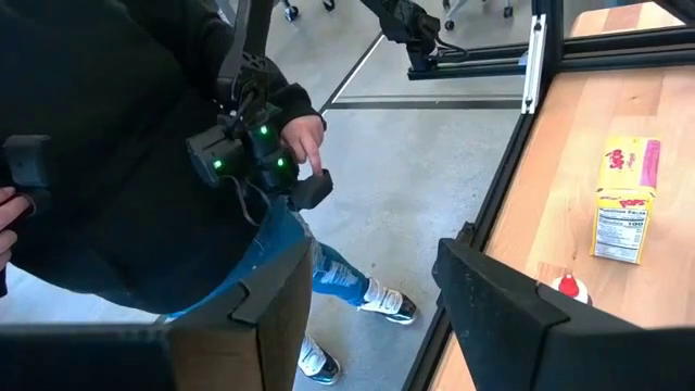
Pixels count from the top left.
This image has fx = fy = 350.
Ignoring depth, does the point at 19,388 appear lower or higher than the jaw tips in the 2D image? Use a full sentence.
In the 2D image, the point at 19,388 appears lower than the jaw tips.
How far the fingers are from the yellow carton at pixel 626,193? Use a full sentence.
Measured from the fingertips, the yellow carton at pixel 626,193 is 0.31 m away.
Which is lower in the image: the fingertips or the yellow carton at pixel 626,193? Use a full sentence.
In the image, the fingertips appear lower than the yellow carton at pixel 626,193.
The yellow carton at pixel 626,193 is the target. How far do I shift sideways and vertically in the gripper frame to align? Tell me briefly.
Go 0.23 m to the right and 0.05 m down.
